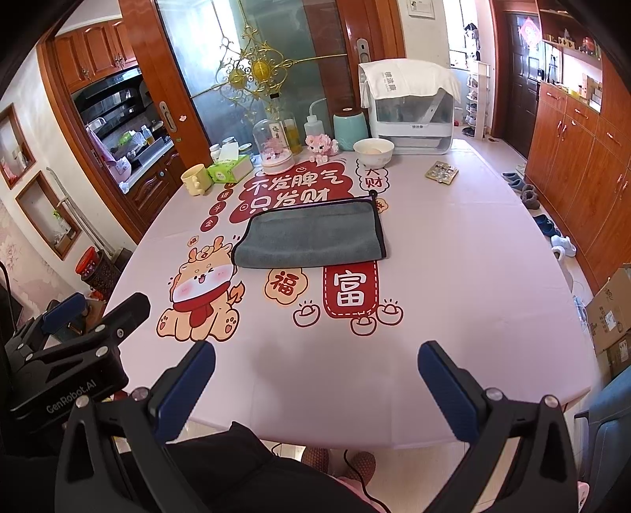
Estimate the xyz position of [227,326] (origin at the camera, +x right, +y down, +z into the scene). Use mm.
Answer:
(-158, 97, 401)

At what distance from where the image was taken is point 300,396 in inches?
12.14

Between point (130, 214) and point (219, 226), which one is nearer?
point (219, 226)

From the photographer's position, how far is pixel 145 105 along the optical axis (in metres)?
1.555

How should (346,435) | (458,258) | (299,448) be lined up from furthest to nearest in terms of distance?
(299,448) → (458,258) → (346,435)

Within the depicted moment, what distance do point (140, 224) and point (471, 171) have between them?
1766 millimetres

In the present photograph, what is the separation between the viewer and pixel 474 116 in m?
2.072

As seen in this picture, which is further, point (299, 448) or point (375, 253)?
point (299, 448)

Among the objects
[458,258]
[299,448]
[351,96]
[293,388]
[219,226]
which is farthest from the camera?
[299,448]

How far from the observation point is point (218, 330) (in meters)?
0.399

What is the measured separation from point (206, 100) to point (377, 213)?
80.3 cm

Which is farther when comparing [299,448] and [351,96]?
[299,448]

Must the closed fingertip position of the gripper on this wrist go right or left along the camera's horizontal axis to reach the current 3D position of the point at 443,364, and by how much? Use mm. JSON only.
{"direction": "right", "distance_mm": 51}

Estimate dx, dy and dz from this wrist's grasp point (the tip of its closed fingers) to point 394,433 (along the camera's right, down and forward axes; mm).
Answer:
(101, 174, 122)

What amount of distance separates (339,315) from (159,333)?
374 mm

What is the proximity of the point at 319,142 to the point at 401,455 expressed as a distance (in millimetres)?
1180

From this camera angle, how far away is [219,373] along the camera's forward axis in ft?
1.141

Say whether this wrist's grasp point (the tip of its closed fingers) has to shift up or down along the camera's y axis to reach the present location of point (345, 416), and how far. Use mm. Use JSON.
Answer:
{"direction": "down", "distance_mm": 158}

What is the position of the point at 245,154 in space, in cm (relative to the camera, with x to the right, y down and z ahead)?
(-23.6, -39.2, 72.0)

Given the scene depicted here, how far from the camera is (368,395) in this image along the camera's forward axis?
0.956 ft

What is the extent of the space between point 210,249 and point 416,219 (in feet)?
1.567

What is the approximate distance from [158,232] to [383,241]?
692 mm

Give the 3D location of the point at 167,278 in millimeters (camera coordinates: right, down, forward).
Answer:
(-367, 16, 516)

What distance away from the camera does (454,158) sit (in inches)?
23.79

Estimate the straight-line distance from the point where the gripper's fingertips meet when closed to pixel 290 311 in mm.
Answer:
273

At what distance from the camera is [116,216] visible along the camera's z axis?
1109mm

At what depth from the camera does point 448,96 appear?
0.452 m
